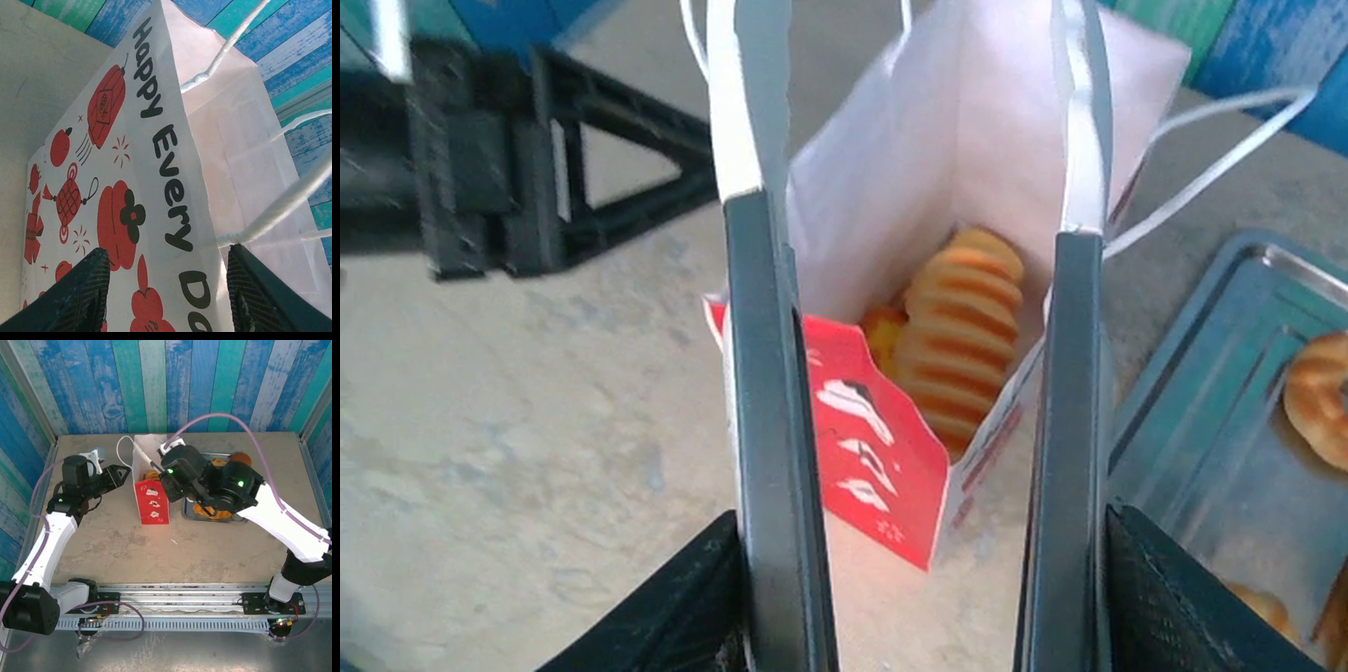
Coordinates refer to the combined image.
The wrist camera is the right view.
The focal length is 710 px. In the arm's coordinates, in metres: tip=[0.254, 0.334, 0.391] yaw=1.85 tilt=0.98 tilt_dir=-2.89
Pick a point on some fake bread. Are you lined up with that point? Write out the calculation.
Fake bread: at (946, 334)
Spot straight below the gripper: (911, 651)
Error right in the image ≈ 0.017 m
Error up in the image ≈ 0.153 m
Image right, in the arm's axes = (cos(yaw), sin(yaw)) = (cos(1.85), sin(1.85)) = (-0.276, 0.961)
Image up, in the arm's axes = (-sin(yaw), cos(yaw)) = (-0.961, -0.276)
Move = error right × image right + error up × image up = 0.017 × (-0.276, 0.961) + 0.153 × (-0.961, -0.276) = (-0.152, -0.026) m
New position = tip + move = (0.254, 0.334) + (-0.152, -0.026) = (0.102, 0.308) m
Distance to move = √((-0.152)² + (-0.026)²) = 0.154 m
Lined up (within 0.02 m)? 0.154 ≥ 0.02, so no
